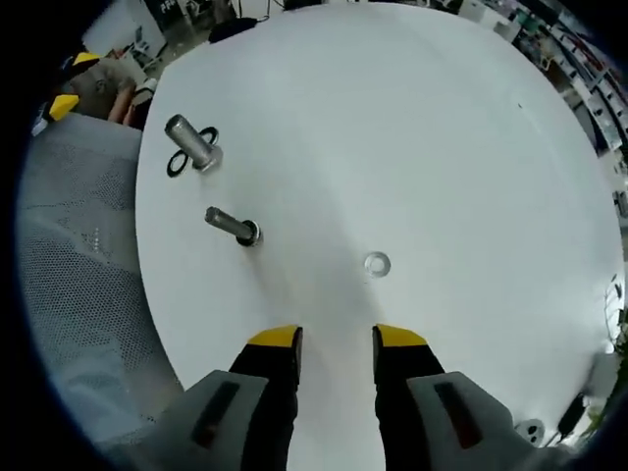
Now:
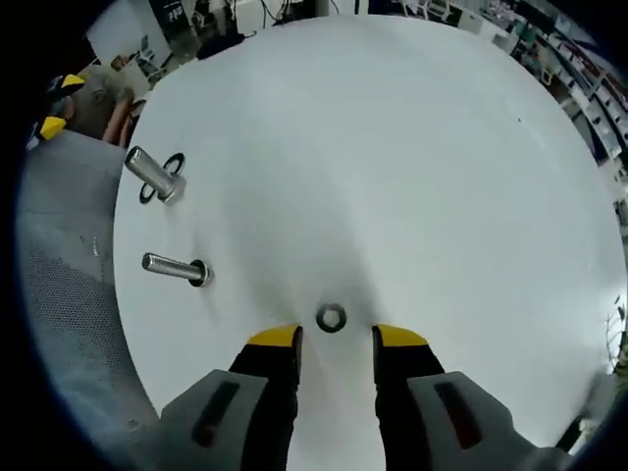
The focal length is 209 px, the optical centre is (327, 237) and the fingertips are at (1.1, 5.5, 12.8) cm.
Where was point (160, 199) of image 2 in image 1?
[196, 169]
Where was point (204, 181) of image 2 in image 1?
[239, 151]
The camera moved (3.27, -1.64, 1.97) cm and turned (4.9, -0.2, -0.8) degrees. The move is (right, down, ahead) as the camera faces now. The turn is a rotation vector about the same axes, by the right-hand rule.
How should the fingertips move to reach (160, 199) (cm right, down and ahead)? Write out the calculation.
Match in image 1: (196, 169)
Lens distortion: too large to triangulate
Estimated depth ≈ 14.4 cm
Right of the camera ≈ -15.4 cm
Down from the camera ≈ -3.5 cm
From the fingertips = (right, down, depth) − fingertips = (-15.4, -3.5, 14.4) − (1.1, 5.5, 12.8) = (-16.5, -9.0, 1.6) cm
Between the fingers? no
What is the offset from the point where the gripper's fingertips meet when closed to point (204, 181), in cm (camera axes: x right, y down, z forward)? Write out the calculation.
Match in image 1: (239, 151)
Lens distortion: too large to triangulate
Estimated depth ≈ 15.9 cm
Right of the camera ≈ -11.1 cm
Down from the camera ≈ -5.0 cm
From the fingertips = (right, down, depth) − fingertips = (-11.1, -5.0, 15.9) − (1.1, 5.5, 12.8) = (-12.2, -10.5, 3.1) cm
Between the fingers? no
